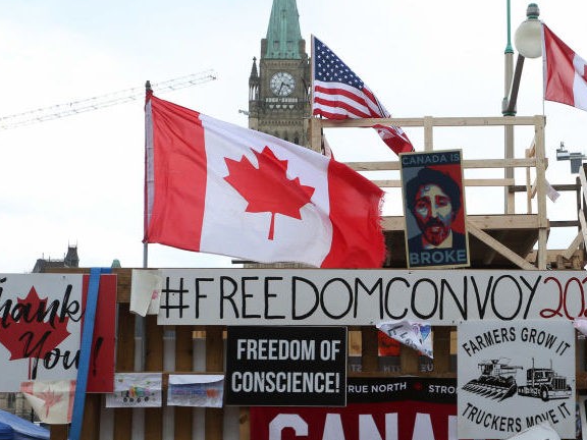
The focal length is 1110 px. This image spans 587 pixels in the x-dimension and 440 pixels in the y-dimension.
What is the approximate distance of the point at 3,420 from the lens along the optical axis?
575 inches

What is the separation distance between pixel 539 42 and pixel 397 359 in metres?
4.82

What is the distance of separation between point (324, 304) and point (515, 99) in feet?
20.8

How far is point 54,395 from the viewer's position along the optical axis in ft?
34.7

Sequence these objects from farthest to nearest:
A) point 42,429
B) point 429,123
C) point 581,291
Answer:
point 42,429, point 429,123, point 581,291

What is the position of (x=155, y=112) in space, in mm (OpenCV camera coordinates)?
(-1426, -1110, 11428)

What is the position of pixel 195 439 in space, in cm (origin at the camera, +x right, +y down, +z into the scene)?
(-96, 214, 1078)

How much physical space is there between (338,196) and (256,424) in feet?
8.53

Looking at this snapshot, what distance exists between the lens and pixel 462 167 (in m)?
11.5

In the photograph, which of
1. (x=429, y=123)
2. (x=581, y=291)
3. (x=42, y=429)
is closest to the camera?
(x=581, y=291)

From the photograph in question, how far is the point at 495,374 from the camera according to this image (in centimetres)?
1052

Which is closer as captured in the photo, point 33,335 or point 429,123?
point 33,335

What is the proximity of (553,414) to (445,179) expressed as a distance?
2.67 meters

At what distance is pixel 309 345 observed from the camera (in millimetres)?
10625

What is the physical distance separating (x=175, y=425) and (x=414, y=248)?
121 inches

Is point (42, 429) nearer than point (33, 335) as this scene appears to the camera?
No

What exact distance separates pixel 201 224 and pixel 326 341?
67.9 inches

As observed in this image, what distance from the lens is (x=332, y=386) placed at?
10.6m

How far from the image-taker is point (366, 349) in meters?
10.8

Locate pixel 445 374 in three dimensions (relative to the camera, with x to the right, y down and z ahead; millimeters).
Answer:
(1469, 1489, 10643)

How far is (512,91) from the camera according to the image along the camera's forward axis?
1558 cm

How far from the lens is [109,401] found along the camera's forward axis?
34.8 ft

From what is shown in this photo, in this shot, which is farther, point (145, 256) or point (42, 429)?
point (42, 429)
